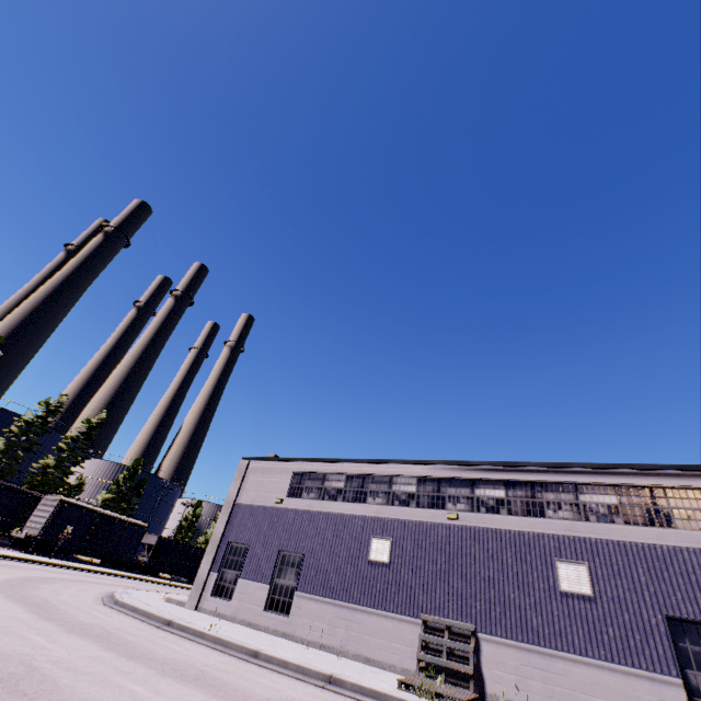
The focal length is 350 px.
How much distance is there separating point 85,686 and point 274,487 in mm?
14337

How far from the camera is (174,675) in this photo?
7574mm

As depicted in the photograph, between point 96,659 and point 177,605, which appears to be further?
point 177,605

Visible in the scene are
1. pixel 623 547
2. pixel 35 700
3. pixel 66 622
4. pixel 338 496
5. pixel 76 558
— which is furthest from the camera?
pixel 76 558

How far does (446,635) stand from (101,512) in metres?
40.3

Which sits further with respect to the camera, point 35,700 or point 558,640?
point 558,640

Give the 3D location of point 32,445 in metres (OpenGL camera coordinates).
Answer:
(-36.17, -10.77, -39.84)

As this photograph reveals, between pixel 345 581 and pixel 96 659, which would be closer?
pixel 96 659

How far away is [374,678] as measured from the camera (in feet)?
35.6

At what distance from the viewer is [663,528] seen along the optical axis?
39.5 feet

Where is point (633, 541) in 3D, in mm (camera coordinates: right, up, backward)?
(9795, -6612, -12125)

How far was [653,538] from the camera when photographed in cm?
1196

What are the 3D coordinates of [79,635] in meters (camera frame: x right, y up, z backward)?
(-6.92, -7.28, -8.95)

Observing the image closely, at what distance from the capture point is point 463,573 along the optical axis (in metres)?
13.7

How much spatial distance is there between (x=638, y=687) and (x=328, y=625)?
10.4 meters

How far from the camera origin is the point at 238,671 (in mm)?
9102

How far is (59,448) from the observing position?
44.5 meters

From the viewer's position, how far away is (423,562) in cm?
1452

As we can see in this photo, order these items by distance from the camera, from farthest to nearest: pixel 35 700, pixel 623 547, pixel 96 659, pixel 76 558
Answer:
1. pixel 76 558
2. pixel 623 547
3. pixel 96 659
4. pixel 35 700

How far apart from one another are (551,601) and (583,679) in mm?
1968

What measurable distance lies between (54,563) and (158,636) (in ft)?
85.5

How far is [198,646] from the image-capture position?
11016 mm

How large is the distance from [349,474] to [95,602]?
1207 cm
